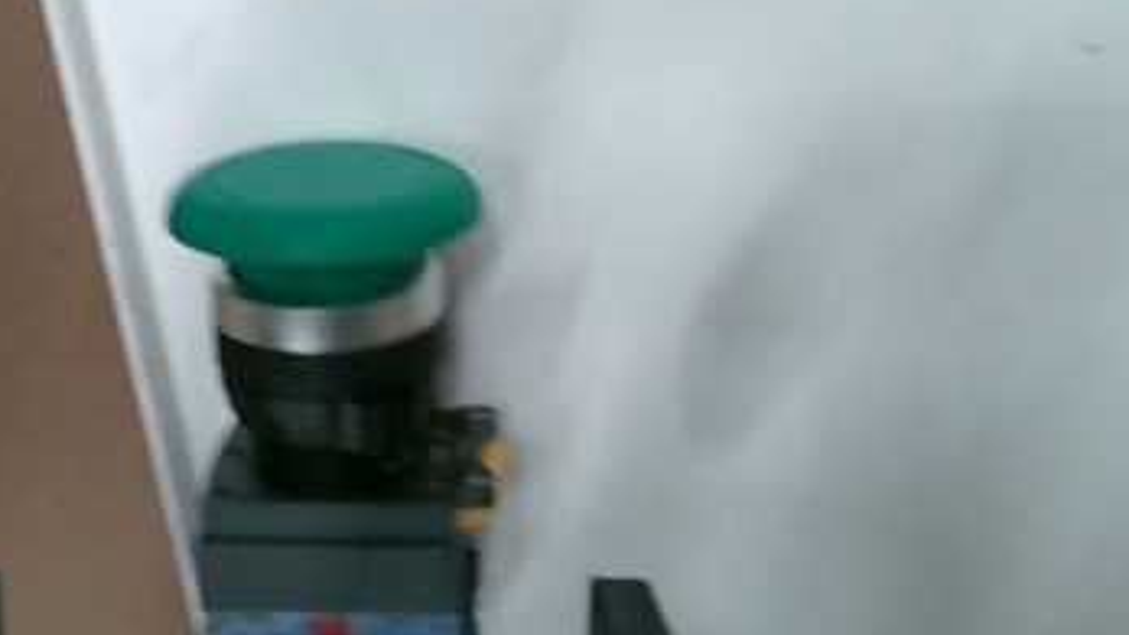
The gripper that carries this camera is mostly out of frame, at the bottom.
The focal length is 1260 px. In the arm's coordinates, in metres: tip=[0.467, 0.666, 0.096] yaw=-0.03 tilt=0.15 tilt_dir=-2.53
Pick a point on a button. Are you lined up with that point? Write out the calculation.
Button: pixel (333, 447)
Where the gripper would land: (354, 466)
Gap right in the image: about -0.003 m
Gap up in the image: about 0.004 m
Image right, in the arm's axes = (cos(yaw), sin(yaw)) = (cos(-0.03), sin(-0.03)) = (1.000, -0.030)
Image up, in the arm's axes = (-sin(yaw), cos(yaw)) = (0.030, 1.000)
Move = gap right * image right + gap up * image up = -0.003 * (1.000, -0.030) + 0.004 * (0.030, 1.000) = (-0.003, 0.004) m
New position = tip + move = (0.467, 0.666) + (-0.003, 0.004) = (0.464, 0.670) m
Distance to move = sqrt((-0.003)^2 + 0.004^2) = 0.005 m
Lined up (within 0.02 m)? 0.005 < 0.02, so yes
